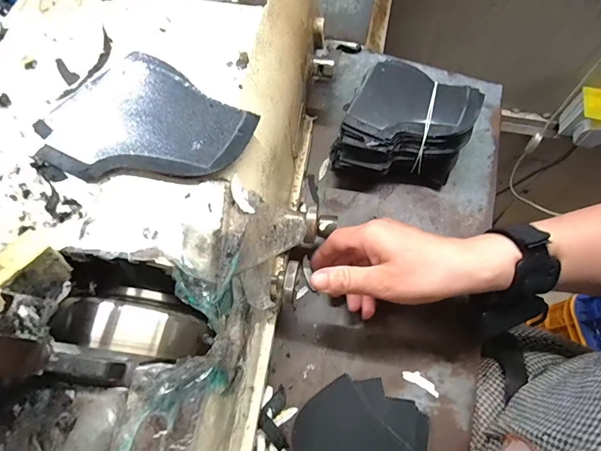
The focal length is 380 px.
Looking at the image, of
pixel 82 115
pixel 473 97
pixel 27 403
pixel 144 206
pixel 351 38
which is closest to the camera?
pixel 27 403

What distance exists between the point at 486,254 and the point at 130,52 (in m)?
0.298

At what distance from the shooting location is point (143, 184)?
0.252 metres

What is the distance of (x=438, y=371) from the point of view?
33.1 cm

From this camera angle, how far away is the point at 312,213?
330 millimetres

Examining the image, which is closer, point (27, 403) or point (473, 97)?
point (27, 403)

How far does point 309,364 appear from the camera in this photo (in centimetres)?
34.1

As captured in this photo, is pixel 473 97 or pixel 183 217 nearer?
pixel 183 217

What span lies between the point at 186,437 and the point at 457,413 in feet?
0.745

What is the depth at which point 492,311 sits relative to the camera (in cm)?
29.8

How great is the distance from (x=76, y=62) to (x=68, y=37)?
0.028 m

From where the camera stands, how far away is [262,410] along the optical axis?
1.057 feet

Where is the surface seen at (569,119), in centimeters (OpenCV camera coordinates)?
(50.1, -19.7, 66.7)

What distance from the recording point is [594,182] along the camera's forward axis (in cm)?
80.2

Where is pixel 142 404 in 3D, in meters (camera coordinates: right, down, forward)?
(-0.080, 0.092, 0.207)

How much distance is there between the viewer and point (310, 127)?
0.421 metres

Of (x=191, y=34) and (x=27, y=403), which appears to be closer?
(x=27, y=403)

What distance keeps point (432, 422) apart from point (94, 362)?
26.5 centimetres

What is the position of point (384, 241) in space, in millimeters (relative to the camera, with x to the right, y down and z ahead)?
(63, 12, 276)

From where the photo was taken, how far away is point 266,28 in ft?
1.021

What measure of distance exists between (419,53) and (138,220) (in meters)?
0.566

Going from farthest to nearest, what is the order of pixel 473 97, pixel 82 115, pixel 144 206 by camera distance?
pixel 473 97, pixel 82 115, pixel 144 206

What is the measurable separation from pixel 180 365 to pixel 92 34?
0.253 metres
